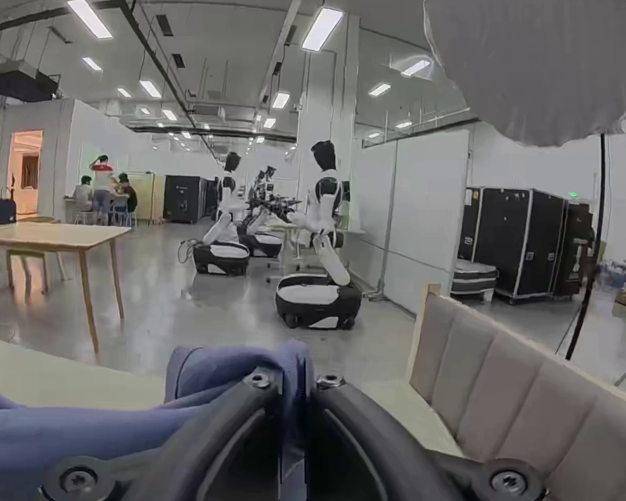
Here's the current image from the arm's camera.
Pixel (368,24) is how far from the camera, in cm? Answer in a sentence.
Seen from the camera, pixel (368,24) lies at a depth of 507.3 cm.
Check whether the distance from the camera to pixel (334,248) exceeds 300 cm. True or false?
false
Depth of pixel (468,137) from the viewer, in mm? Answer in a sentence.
In camera coordinates, pixel (468,137) has a depth of 2126 mm.
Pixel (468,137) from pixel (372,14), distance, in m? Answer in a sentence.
Taking depth into account, pixel (468,137) and pixel (372,14) are 4.582 m apart.
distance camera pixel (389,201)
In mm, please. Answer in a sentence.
The estimated depth of pixel (389,201) from the camera is 3211 mm.
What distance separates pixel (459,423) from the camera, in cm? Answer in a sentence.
The z-distance from the camera to pixel (459,423) is 67.2 cm.
